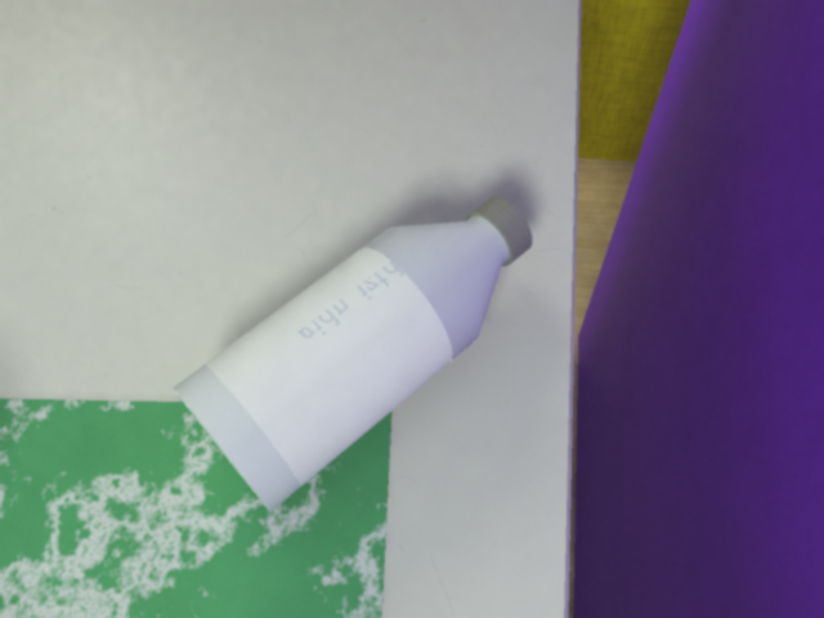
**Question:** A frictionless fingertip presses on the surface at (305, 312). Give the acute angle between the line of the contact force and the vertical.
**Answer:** 21 deg.

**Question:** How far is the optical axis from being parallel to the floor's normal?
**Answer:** 30 deg.

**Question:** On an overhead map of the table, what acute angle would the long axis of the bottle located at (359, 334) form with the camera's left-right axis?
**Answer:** 42 deg.

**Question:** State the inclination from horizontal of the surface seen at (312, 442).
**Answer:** 62 deg.

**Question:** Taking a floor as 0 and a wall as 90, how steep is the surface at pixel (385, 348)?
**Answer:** 40 deg.

